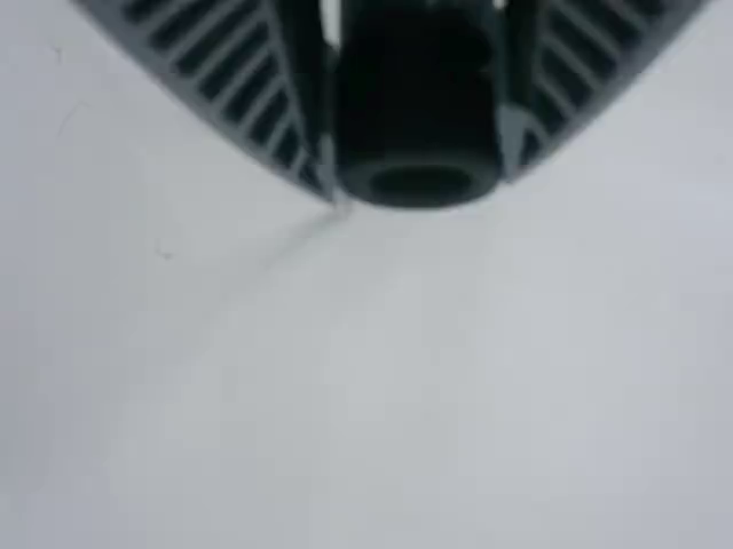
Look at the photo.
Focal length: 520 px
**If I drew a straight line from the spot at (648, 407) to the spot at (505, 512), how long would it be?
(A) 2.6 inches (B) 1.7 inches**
A

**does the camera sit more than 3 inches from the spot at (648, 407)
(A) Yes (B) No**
A

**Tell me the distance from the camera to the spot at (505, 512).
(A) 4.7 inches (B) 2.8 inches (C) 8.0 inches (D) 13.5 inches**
C

